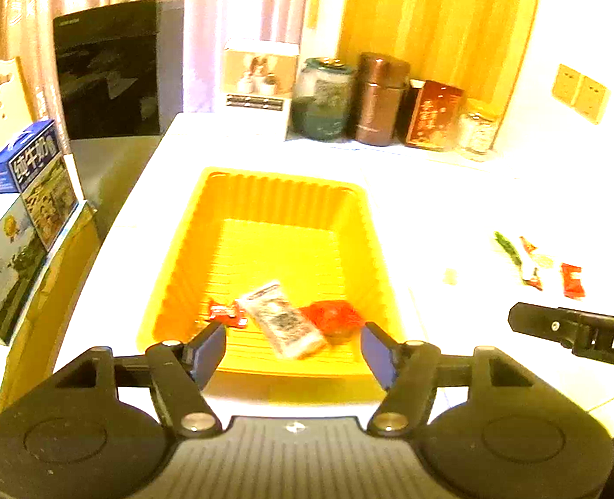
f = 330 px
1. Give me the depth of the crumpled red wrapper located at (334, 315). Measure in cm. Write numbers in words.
thirty centimetres
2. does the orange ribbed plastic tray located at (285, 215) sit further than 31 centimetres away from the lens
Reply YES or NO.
YES
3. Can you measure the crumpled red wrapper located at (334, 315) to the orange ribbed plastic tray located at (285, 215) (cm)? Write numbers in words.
eighteen centimetres
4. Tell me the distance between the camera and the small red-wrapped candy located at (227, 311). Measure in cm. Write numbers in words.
thirty-one centimetres
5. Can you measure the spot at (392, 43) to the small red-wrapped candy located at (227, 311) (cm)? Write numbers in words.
sixty-seven centimetres
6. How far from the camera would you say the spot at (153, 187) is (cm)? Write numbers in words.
forty-six centimetres
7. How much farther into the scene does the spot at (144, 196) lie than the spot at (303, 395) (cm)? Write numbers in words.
seventeen centimetres
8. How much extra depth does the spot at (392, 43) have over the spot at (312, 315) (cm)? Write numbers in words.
thirty-one centimetres
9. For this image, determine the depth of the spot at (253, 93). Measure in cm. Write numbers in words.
fifty-six centimetres
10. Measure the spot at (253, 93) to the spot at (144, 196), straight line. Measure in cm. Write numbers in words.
twenty-eight centimetres
